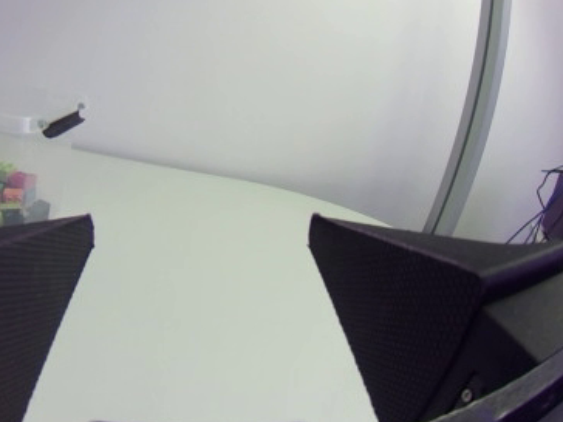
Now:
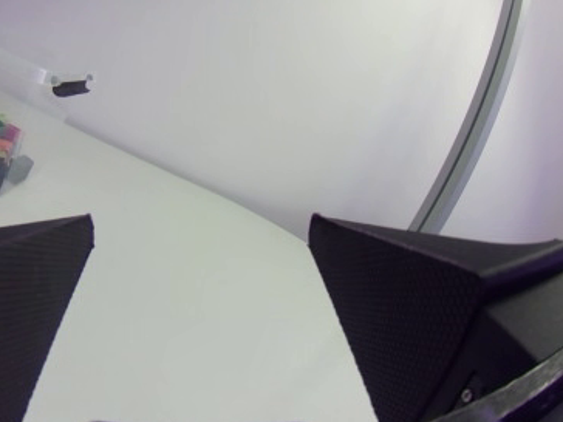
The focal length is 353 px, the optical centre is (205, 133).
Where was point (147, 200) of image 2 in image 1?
[171, 214]
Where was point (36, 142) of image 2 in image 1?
[48, 182]
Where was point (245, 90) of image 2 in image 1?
[246, 79]
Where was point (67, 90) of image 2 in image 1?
[59, 128]
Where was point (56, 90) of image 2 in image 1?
[46, 132]
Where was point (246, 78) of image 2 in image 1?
[245, 66]
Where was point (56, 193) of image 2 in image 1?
hidden
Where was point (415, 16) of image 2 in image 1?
out of view
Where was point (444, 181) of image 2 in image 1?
[467, 128]
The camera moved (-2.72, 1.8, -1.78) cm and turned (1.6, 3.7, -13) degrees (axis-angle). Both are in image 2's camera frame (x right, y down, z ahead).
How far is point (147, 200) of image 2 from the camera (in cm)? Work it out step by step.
Match in image 1: (171, 214)
Lens distortion: small
Without the rotation = (171, 214) rotated by (-1.6, -3.7, 13) degrees = (129, 213)
Disparity in x = 129 − 147 = -18 px
Pixels from centre = 129 − 205 = -76 px
Depth = (focal length × move right − pixels from centre × move ahead) ÷ disparity = (353 × (-2.72) − (-76) × (-1.78)) ÷ (-18) = (-960.16 − 135.28) ÷ (-18) = -1095.44 ÷ (-18) = 60.9 cm
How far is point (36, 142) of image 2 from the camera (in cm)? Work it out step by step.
Match in image 1: (48, 182)
Lens distortion: too large to triangulate
Depth by eye ≈ 42.1 cm
